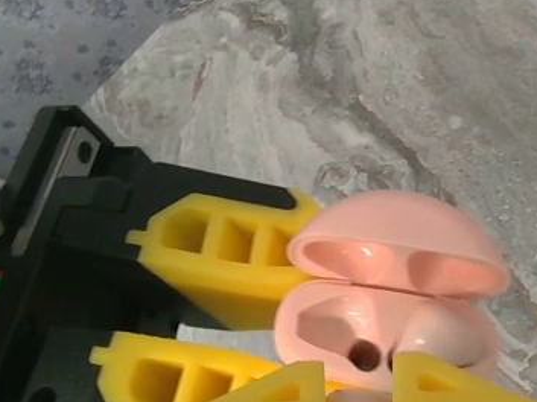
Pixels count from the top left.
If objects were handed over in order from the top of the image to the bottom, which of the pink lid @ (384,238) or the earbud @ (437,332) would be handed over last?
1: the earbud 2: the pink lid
1
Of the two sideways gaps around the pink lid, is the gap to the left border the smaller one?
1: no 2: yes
1
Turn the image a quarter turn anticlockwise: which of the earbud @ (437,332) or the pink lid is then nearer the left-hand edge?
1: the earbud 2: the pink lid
2
